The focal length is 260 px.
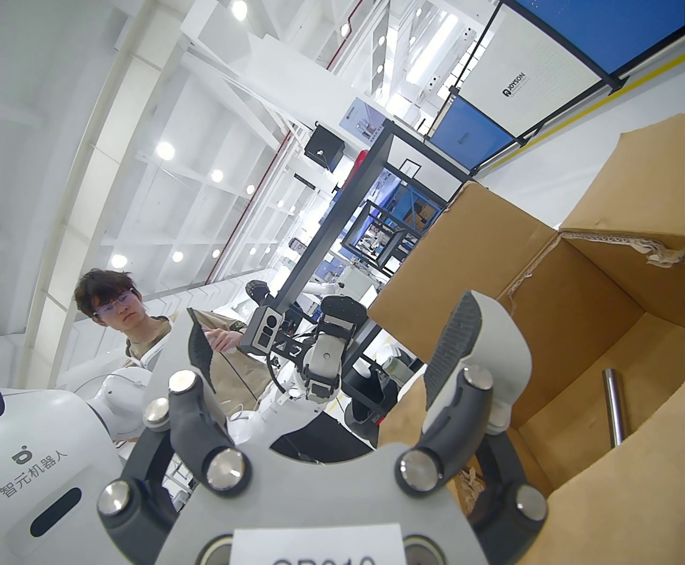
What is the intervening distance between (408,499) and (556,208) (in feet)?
7.09

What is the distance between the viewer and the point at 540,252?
0.946 ft

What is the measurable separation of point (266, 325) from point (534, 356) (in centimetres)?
35.5

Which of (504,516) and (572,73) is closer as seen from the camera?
(504,516)

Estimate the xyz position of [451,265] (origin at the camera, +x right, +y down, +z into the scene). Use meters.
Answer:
(0.156, -0.028, 0.327)

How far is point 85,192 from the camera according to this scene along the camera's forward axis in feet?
9.66

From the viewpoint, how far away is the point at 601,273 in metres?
0.27

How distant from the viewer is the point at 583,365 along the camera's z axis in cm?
30.6

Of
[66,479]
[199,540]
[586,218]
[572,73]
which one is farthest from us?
[572,73]

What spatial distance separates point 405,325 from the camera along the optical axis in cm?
36.2

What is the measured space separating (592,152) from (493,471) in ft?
7.93

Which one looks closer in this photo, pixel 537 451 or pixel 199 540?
pixel 199 540

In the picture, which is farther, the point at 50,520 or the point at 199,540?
the point at 50,520

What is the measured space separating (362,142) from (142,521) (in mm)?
4129

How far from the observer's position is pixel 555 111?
2147 mm

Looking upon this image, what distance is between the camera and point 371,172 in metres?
0.91

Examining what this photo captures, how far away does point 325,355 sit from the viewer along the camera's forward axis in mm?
350

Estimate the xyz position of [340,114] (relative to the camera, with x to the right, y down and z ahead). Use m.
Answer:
(0.155, -2.422, 3.471)

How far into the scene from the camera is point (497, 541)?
0.06m

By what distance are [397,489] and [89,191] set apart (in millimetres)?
4223

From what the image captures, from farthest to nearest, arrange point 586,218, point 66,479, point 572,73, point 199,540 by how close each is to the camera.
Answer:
point 572,73 > point 66,479 > point 586,218 > point 199,540

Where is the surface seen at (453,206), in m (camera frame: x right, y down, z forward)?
(0.154, -0.102, 0.315)

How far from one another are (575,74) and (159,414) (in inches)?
125.31
